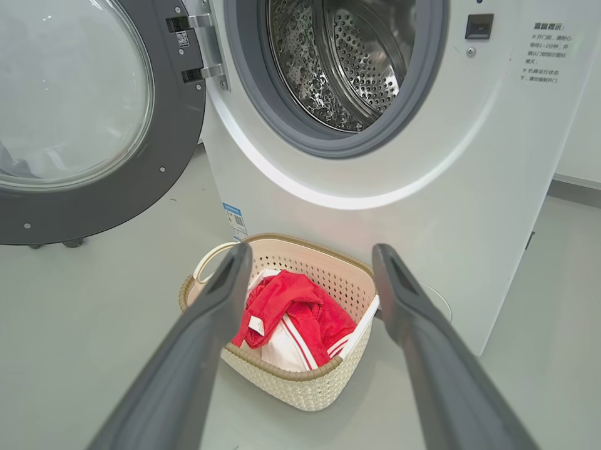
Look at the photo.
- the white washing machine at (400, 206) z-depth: 0.412 m
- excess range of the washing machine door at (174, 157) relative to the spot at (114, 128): 0.080 m
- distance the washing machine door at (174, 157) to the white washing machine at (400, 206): 0.368 m
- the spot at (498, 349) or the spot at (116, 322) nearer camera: the spot at (498, 349)
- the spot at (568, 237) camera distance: 0.682 m
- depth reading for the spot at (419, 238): 0.418 m
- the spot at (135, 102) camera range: 0.440 m
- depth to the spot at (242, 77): 0.504 m
